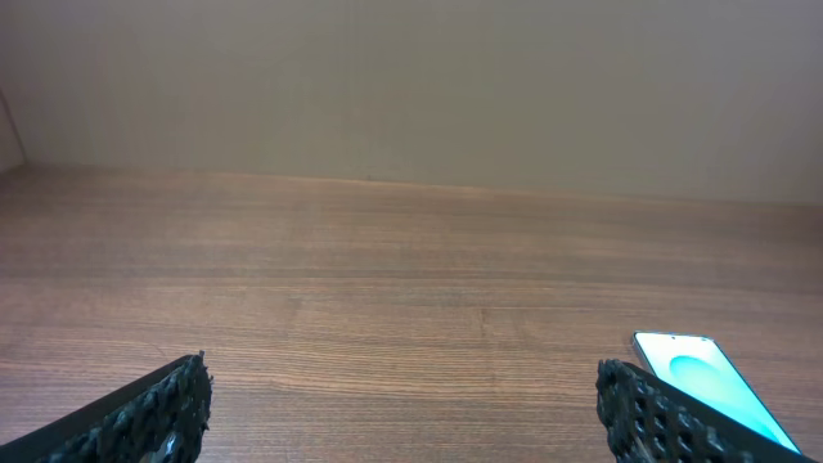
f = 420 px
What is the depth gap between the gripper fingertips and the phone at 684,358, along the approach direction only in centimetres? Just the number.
18.8
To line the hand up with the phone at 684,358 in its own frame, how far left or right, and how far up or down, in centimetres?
right: 22.3 / down: 16.9
